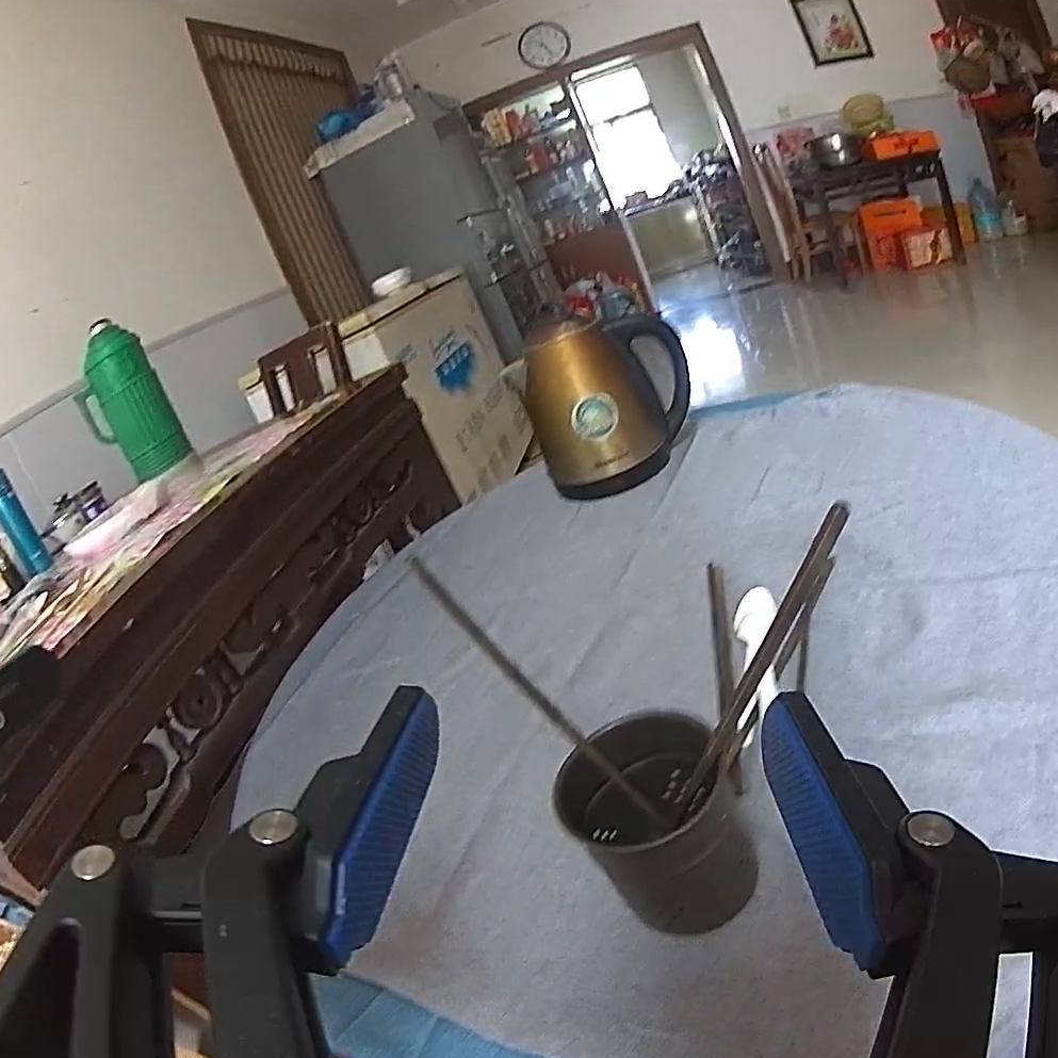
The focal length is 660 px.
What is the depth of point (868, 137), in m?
3.238
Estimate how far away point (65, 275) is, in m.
1.348
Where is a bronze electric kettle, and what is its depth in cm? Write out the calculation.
Position in the image: (606, 432)
Edge pixels: (601, 496), (610, 321)
Size in pixels = √((610 − 601)² + (496 − 321)²) = 175 px
Actual size ≈ 21.1 cm
Distance from the camera = focal length × actual size ÷ size in pixels = 660 × 21.1 ÷ 175 = 79.6 cm
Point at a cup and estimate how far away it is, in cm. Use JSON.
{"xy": [688, 878], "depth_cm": 26.3}
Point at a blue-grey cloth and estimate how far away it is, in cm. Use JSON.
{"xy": [1003, 619], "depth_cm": 38.7}
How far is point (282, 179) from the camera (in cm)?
251.4
